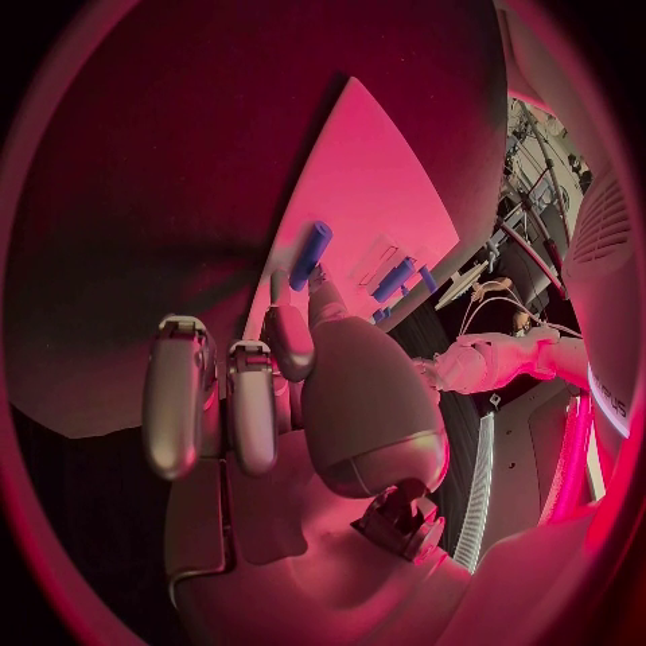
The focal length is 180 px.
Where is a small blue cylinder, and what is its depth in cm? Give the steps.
Pixel: (319, 236)
Opposite edges: (293, 289), (325, 225)
Span in the image = sqrt((325 - 293)^2 + (289 - 225)^2) = 72 px
Actual span ≈ 4.9 cm
Depth = focal length * actual span / span in the image = 180 * 4.9 / 72 = 12.3 cm
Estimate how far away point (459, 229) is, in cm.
25.8
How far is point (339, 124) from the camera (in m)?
0.071
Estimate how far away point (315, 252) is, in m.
0.120
